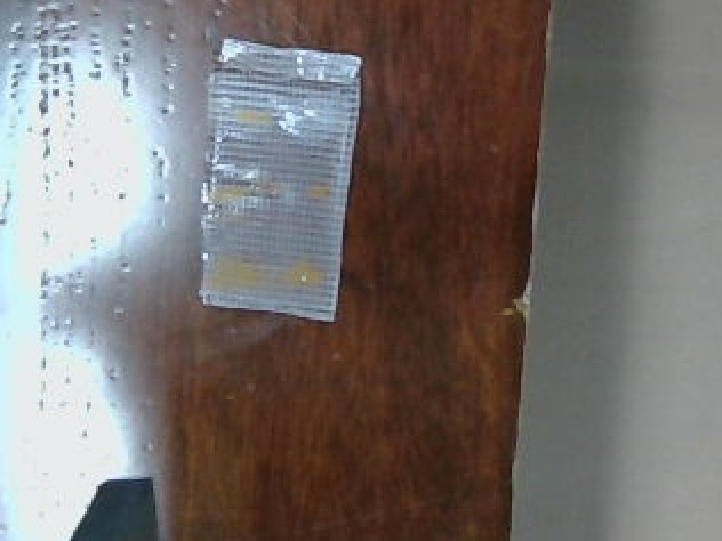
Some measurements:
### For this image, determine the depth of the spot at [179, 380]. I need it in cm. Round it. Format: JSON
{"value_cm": 25}

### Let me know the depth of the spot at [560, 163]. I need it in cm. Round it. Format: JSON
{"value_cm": 44}

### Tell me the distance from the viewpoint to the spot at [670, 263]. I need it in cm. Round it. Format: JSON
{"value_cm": 45}

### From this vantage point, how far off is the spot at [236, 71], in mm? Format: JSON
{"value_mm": 231}

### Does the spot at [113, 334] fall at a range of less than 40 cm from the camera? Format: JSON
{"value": true}

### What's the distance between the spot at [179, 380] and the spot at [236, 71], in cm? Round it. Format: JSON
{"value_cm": 7}

